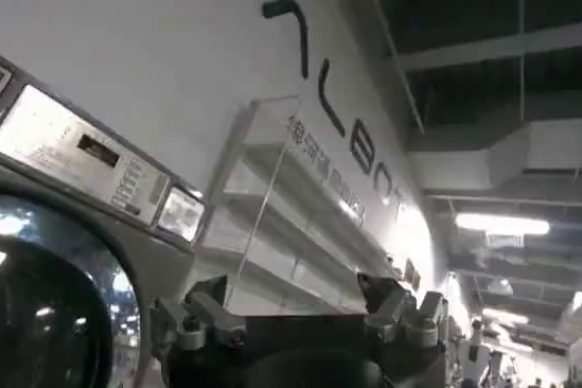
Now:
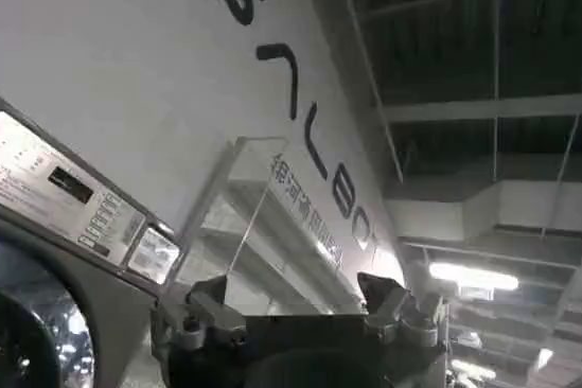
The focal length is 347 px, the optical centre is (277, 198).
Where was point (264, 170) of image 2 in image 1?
[280, 131]
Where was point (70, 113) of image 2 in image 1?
[87, 91]
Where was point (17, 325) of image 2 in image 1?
[69, 280]
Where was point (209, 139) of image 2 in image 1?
[223, 104]
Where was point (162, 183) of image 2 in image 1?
[182, 152]
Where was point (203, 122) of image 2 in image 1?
[215, 88]
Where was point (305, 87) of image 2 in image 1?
[316, 42]
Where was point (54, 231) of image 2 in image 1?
[89, 194]
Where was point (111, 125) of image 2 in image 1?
[128, 99]
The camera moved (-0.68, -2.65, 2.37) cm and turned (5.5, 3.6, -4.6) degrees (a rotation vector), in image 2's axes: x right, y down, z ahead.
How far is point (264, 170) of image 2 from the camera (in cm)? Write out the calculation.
Match in image 1: (280, 131)
Lens distortion: small
With the camera's turn undone = (280, 131) rotated by (-5.5, -3.6, 4.6) degrees = (262, 165)
Disparity in y = 165 - 170 = -5 px, too small to triangulate
Estimated depth ≈ 162.0 cm
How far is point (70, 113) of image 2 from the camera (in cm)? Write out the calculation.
Match in image 1: (87, 91)
Lens distortion: small
With the camera's turn undone = (87, 91) rotated by (-5.5, -3.6, 4.6) degrees = (71, 108)
Disparity in y = 108 - 113 = -5 px, too small to triangulate
Estimated depth ≈ 107.6 cm
